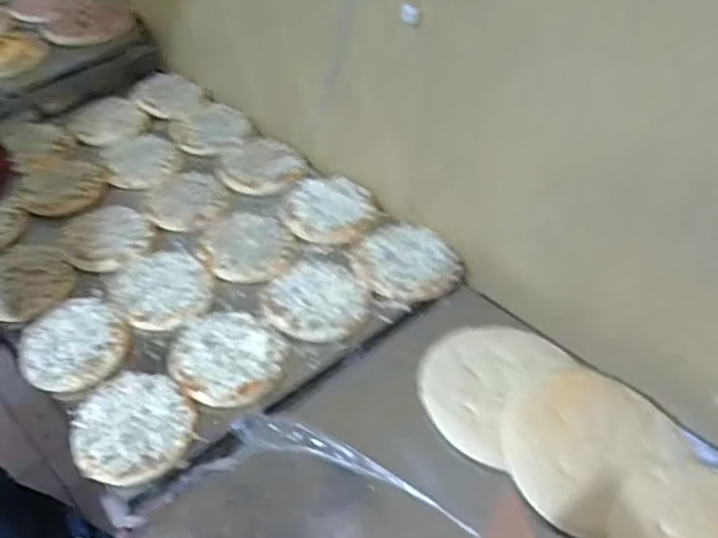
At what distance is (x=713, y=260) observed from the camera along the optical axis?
0.782 metres

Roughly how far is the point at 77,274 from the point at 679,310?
0.806m

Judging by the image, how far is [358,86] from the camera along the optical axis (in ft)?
3.416

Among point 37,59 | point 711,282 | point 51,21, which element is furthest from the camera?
point 51,21

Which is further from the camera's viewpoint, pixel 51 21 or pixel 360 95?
pixel 51 21

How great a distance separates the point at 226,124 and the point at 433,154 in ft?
1.544

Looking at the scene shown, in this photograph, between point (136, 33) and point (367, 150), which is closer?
point (367, 150)

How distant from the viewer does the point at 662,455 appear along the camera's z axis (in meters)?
0.782

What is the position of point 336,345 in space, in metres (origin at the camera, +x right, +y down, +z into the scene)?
(-0.032, 0.104, 0.911)

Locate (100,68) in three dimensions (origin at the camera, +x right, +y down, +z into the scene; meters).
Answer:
(-0.576, -0.450, 1.441)

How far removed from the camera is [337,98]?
107.4cm

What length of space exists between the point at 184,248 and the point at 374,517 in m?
0.501

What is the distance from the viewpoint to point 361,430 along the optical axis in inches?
32.91

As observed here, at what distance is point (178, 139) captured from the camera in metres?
1.253

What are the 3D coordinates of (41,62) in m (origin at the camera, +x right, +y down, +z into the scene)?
(-0.699, -0.459, 1.406)

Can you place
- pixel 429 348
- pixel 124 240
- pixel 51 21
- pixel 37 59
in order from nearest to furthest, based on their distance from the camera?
pixel 429 348
pixel 124 240
pixel 37 59
pixel 51 21

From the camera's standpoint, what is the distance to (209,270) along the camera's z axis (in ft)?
3.245

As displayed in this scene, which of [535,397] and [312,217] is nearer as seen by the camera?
[535,397]

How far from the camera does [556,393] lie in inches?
32.07

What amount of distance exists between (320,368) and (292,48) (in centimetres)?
51.9

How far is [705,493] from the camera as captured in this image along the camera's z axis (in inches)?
29.60

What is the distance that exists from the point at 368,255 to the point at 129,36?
865 millimetres

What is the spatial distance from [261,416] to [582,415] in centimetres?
36.7
